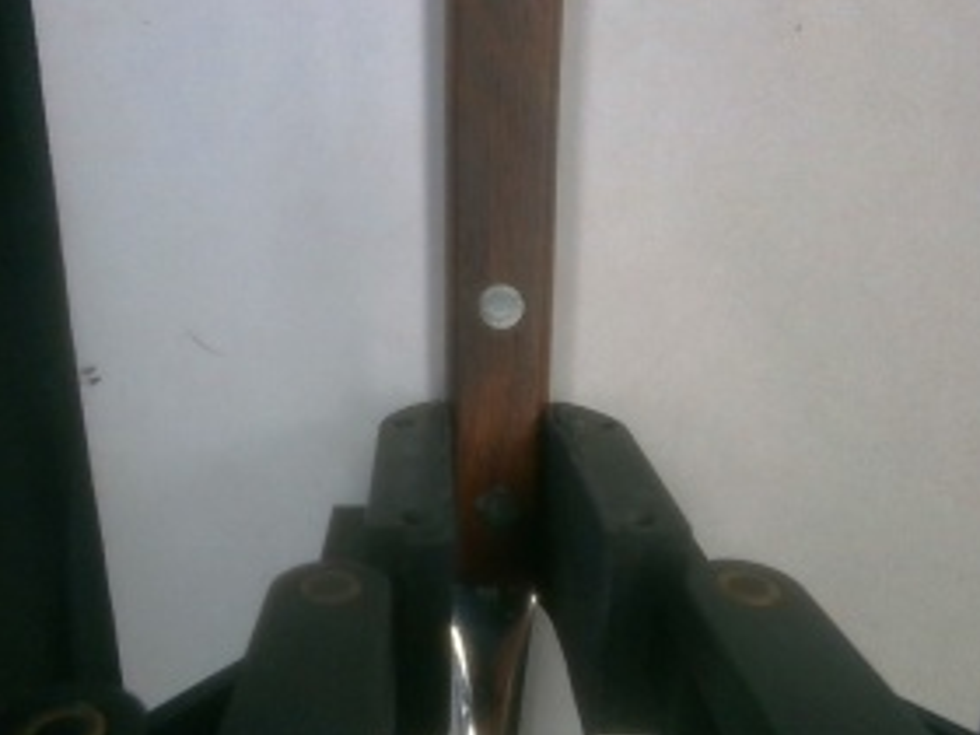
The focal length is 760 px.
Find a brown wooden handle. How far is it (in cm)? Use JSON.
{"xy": [505, 439], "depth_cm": 8.9}
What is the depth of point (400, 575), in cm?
7.1
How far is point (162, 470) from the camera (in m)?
0.112
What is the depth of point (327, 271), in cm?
11.2
